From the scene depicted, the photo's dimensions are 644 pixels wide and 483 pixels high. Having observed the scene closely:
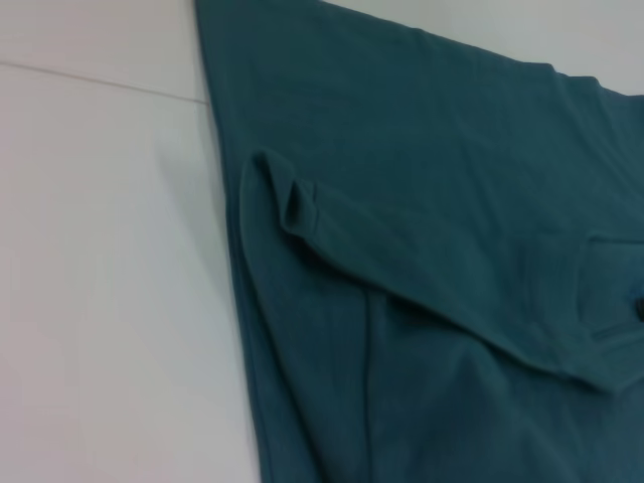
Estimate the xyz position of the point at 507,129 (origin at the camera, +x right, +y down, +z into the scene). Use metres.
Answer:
(0.141, -0.085, 0.452)

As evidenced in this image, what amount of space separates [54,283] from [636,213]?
1.314ft

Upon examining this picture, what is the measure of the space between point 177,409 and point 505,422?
147 mm

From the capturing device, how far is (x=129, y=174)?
0.924 ft

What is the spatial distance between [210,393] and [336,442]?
52mm

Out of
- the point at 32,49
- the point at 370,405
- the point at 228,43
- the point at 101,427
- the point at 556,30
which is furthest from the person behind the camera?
the point at 556,30

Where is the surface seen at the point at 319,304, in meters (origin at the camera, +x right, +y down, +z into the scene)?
(0.002, 0.027, 0.278)

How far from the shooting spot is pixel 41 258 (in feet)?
0.785

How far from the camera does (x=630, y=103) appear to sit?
57.4 cm

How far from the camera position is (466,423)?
0.884 feet

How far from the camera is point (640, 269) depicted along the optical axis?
1.342 feet

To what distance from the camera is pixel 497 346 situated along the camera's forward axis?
1.006 ft

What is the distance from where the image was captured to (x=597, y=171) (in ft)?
1.539

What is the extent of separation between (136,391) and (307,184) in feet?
0.477

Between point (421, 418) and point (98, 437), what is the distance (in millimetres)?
130

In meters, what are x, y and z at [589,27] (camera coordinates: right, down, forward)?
(0.295, -0.236, 0.669)

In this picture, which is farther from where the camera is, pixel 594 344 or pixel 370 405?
pixel 594 344

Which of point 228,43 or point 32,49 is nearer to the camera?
point 32,49

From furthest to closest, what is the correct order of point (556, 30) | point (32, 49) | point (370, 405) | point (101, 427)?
point (556, 30) → point (32, 49) → point (370, 405) → point (101, 427)

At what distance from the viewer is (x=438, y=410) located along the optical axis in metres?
0.268

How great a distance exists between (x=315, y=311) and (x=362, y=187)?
0.317 ft

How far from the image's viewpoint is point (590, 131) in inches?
19.96

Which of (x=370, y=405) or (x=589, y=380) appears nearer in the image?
(x=370, y=405)
